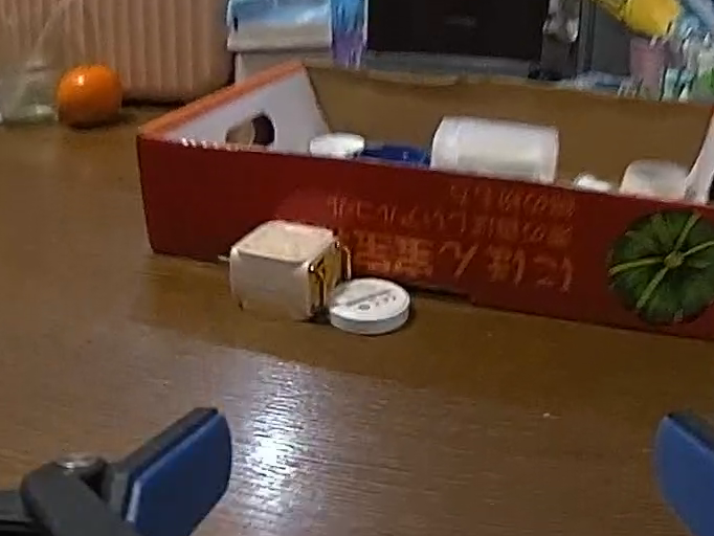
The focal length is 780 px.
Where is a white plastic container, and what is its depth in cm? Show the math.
Pixel: (510, 150)
Opposite edges: (434, 140), (558, 156)
Size in pixels = √((558 − 434)² + (156 − 140)²) = 125 px
Actual size ≈ 8.3 cm
Distance from the camera = focal length × actual size ÷ size in pixels = 780 × 8.3 ÷ 125 = 51.8 cm
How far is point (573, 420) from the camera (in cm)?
30.5
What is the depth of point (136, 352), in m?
0.333
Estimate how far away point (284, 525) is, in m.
0.243
